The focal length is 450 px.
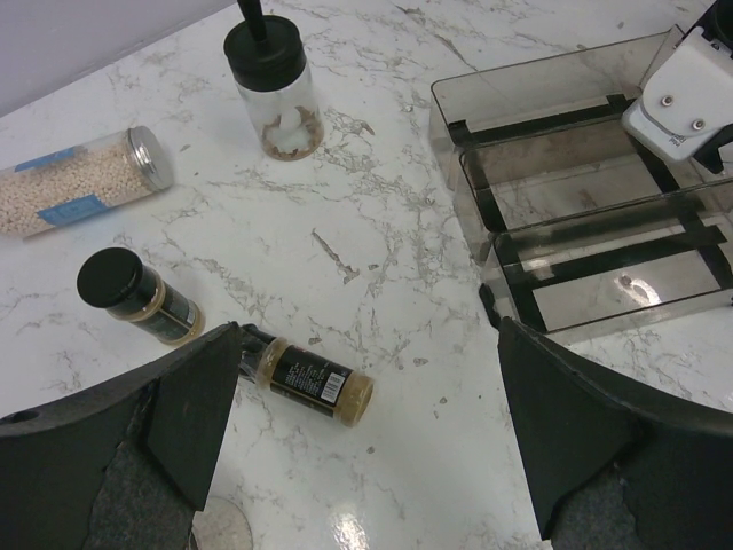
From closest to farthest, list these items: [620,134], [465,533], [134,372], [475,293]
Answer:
[134,372] < [465,533] < [475,293] < [620,134]

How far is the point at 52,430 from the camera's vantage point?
66 millimetres

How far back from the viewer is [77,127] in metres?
0.475

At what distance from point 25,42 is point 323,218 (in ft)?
1.219

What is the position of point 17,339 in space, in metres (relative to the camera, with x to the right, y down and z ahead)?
(-0.301, 0.053, 0.377)

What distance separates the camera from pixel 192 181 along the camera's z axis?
0.435 m

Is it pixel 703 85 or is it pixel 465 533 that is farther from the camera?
pixel 465 533

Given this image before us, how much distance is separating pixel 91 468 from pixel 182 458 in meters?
0.035

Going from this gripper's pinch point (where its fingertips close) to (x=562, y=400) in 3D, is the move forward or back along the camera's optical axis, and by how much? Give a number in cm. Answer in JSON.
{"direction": "back", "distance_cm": 5.1}

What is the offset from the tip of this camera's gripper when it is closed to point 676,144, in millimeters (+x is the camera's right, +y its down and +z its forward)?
(163, -89, 87)

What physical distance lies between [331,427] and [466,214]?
0.677 ft

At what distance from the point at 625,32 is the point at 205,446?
1.886ft

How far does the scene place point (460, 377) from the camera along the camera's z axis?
0.341 metres

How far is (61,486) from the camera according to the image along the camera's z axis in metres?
0.064

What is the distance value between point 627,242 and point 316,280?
265 mm

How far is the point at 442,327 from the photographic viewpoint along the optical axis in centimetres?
35.8

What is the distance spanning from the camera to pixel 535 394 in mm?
115

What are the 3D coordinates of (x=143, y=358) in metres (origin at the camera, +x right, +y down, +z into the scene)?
(-0.187, 0.066, 0.364)

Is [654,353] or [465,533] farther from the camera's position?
[654,353]

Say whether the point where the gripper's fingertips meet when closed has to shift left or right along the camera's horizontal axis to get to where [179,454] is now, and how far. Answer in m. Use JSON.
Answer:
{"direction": "left", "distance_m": 0.043}

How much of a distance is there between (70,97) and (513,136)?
48.0 centimetres

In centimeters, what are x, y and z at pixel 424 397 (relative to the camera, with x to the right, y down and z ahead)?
(3.8, 9.0, 33.7)

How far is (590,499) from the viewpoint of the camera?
87mm

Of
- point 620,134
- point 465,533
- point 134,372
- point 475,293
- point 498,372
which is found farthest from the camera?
point 620,134

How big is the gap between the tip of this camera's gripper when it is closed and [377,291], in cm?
22.5

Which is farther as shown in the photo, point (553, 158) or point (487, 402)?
point (553, 158)

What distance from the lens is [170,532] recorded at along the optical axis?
0.321 feet
